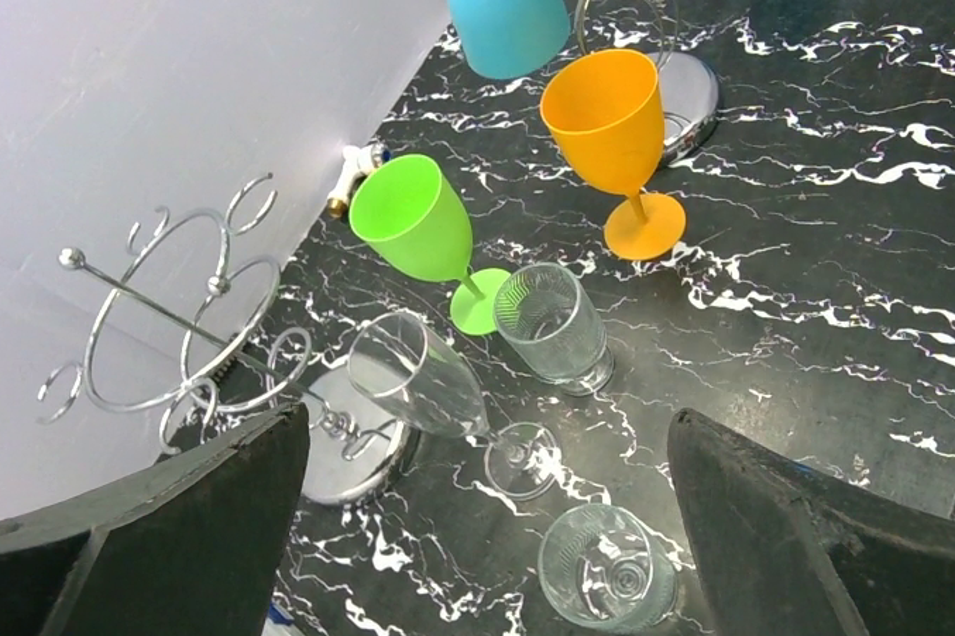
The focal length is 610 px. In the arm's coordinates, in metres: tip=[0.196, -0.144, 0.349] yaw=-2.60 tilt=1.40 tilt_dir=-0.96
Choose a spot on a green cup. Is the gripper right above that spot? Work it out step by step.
Green cup: at (404, 193)
Spot straight below the gripper: (661, 573)
Gap right in the image ~ -0.157 m
Gap up in the image ~ 0.295 m
Image right, in the arm's axes = (cos(yaw), sin(yaw)) = (cos(-2.60), sin(-2.60)) = (-0.857, -0.516)
Image up, in the arm's axes = (-sin(yaw), cos(yaw)) = (0.516, -0.857)
Move = gap right * image right + gap up * image up = -0.157 * (-0.857, -0.516) + 0.295 * (0.516, -0.857) = (0.287, -0.172) m
New position = tip + move = (0.196, -0.144) + (0.287, -0.172) = (0.483, -0.316) m
Distance to move = sqrt(0.287**2 + (-0.172)**2) = 0.335 m
Lined up (within 0.02 m)? 0.335 >= 0.02, so no
